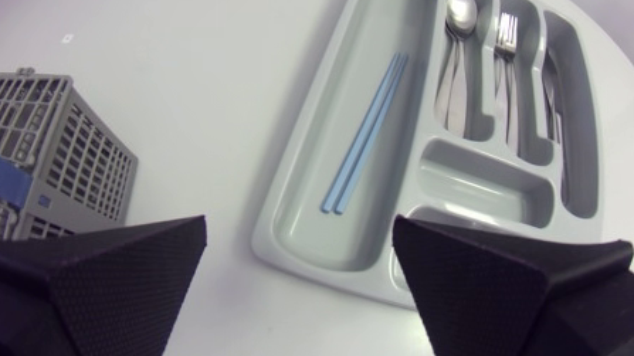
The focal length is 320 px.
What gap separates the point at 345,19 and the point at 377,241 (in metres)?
0.183

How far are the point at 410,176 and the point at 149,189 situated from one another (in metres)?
0.207

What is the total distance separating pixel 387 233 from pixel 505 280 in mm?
155

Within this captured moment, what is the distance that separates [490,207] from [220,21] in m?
0.329

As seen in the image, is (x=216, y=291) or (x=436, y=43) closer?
(x=216, y=291)

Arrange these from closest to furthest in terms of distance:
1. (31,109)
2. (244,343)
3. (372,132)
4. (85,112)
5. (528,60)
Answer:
(31,109) < (85,112) < (244,343) < (372,132) < (528,60)

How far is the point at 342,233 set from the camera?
0.241 meters

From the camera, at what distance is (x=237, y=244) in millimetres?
236

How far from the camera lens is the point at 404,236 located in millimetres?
99

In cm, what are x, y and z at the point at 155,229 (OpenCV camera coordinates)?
(-4.1, 1.4, 7.4)

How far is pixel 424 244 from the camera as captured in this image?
8.7cm

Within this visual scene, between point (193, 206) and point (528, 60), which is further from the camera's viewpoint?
point (528, 60)

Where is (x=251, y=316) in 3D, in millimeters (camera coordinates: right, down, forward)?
(-46, 103, 218)

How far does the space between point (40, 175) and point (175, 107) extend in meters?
0.163

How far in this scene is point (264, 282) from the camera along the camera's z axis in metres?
0.227

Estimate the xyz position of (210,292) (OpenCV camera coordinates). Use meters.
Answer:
(-0.078, 0.088, 0.222)

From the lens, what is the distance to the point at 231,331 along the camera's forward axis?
0.698 feet

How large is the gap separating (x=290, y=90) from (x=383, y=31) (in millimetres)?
127

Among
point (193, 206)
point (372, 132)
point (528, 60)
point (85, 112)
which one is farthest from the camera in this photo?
point (528, 60)

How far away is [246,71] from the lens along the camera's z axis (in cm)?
29.1

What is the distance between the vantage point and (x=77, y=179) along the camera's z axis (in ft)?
0.546

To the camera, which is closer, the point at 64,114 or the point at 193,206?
the point at 64,114

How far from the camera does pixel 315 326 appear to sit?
0.713 ft
